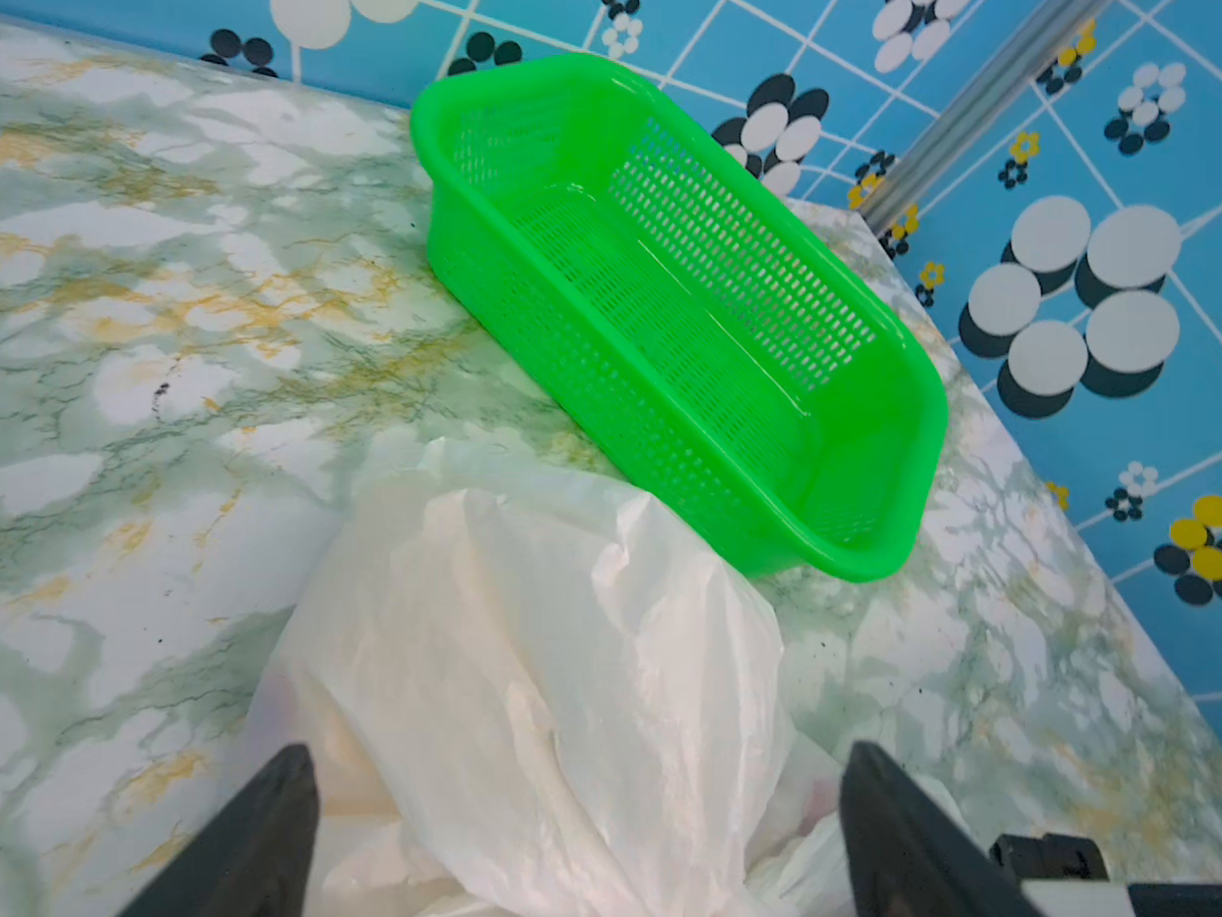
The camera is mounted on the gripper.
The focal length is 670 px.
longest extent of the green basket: 37.1 centimeters
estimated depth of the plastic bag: 21.3 centimeters
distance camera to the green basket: 54.7 centimeters
